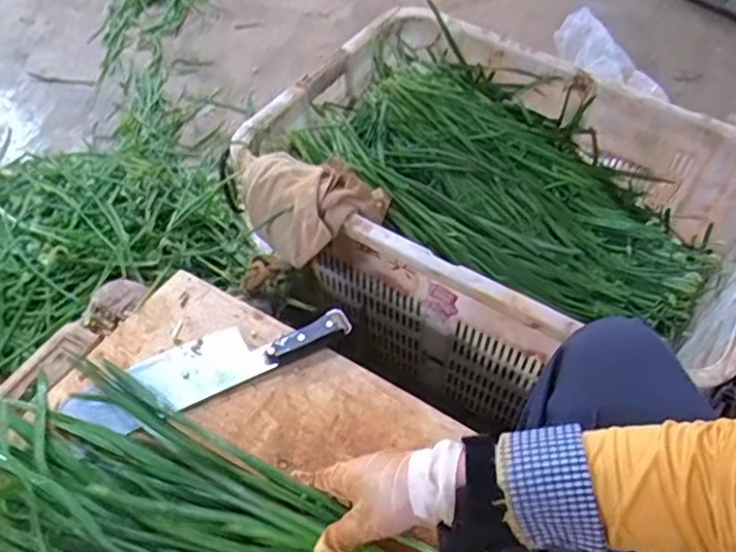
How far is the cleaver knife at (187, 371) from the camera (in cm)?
58.5
